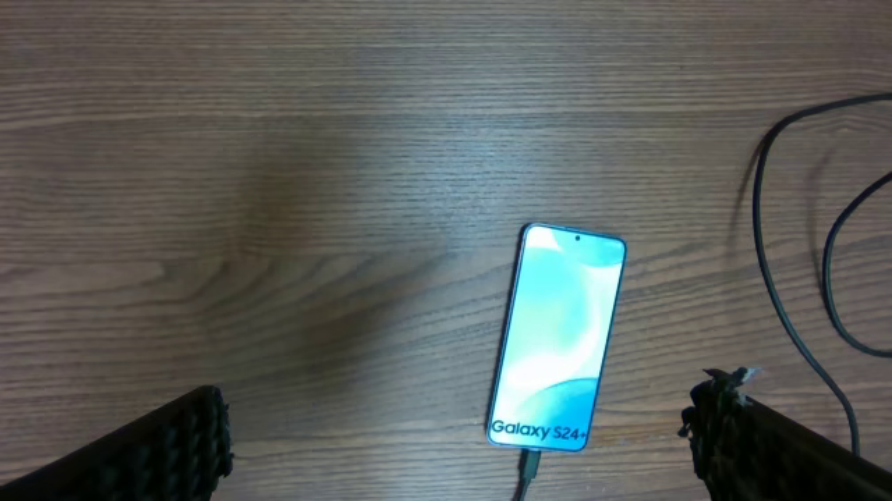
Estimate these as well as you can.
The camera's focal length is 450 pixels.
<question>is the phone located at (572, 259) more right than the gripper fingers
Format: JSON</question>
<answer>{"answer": true}</answer>
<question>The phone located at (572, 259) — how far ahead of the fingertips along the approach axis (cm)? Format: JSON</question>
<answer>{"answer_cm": 20.5}</answer>
